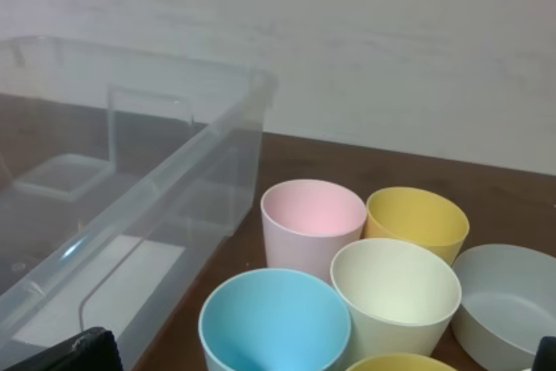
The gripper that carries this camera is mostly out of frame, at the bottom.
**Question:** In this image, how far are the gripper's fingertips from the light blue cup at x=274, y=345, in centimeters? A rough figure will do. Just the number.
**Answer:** 19

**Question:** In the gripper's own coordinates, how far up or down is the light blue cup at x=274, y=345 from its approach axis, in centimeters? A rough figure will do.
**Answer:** down: 12

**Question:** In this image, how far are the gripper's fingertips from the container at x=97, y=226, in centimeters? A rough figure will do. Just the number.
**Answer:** 13

